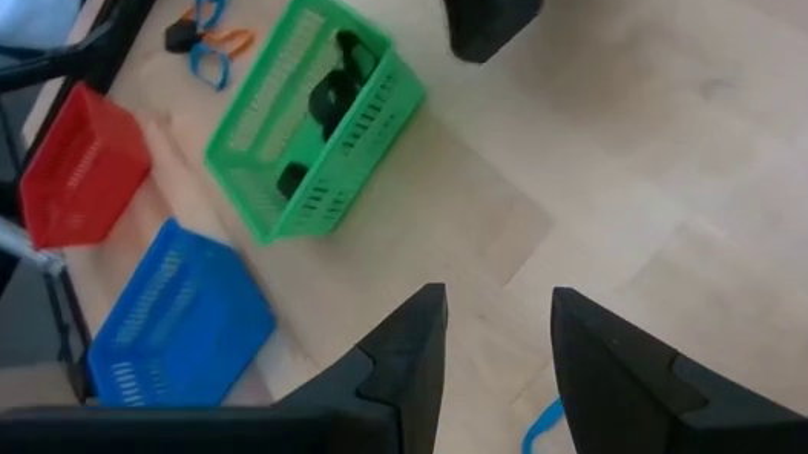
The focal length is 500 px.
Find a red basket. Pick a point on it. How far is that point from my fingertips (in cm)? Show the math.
Where the fingertips would meet: pixel (503, 304), depth: about 10.9 cm
Red basket: pixel (88, 171), depth: about 47.2 cm
Forward = object depth - fingertip depth = 47.2 - 10.9 = 36.3 cm
Right of the fingertips: about -36.4 cm
Down from the fingertips: about -6.6 cm
Distance = sqrt(forward^2 + right^2 + down^2) = sqrt(36.3^2 + (-36.4)^2 + (-6.6)^2) = 51.8 cm
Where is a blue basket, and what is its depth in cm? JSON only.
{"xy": [186, 330], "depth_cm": 43.1}
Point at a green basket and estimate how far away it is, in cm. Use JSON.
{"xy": [267, 138], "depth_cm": 38.3}
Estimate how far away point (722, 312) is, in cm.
22.4
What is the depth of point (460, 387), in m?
0.287
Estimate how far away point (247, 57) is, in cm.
45.5
